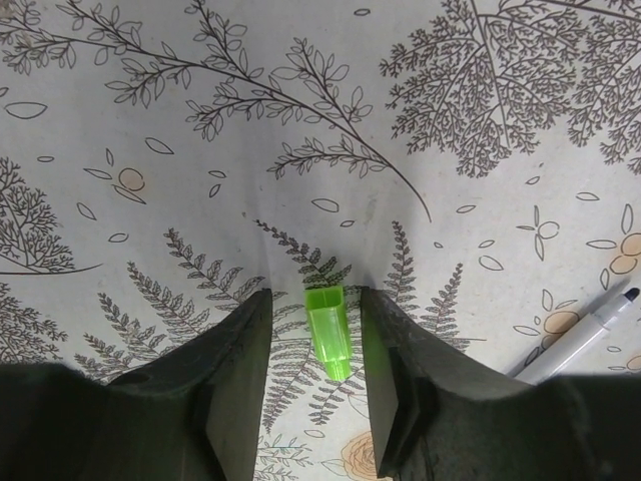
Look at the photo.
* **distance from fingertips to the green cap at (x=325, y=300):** 0.006 m.
